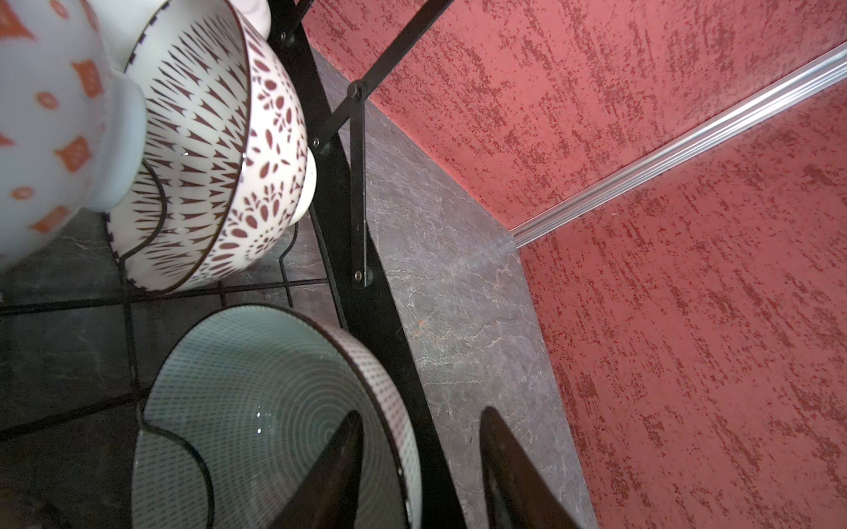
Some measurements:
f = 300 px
how far to strafe and how far to raise or lower to aim at the pale green gridded bowl near (245, 357)
[a] 6.7cm to the right, 0.1cm up
[b] 6.7cm to the left, 0.1cm up
b
Determine how far the end effector tips are from the brown-patterned bowl near (225, 149).
[a] 16.6cm
[b] 10.7cm
[c] 4.4cm
[d] 6.9cm
a
